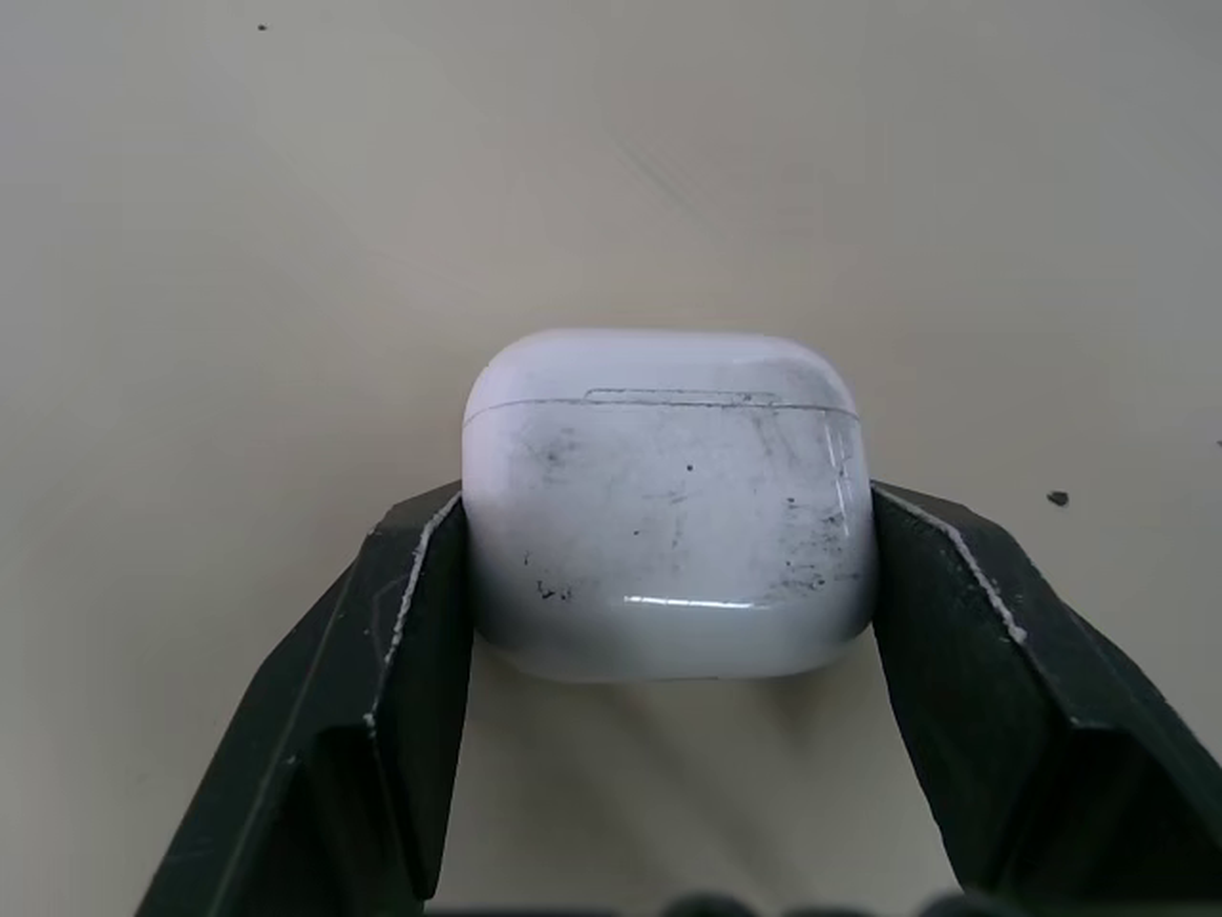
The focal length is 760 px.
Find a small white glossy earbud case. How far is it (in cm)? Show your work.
Position in the image: (669, 482)
Edge pixels: (467, 508), (870, 499)
Size in the image = √((870 - 467)² + (508 - 499)²) = 403 px
Physical size ≈ 4.7 cm
Depth = focal length · physical size / size in the image = 760 · 4.7 / 403 = 8.9 cm
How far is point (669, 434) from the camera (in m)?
0.087
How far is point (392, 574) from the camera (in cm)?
7.0
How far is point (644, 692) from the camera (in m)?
0.096
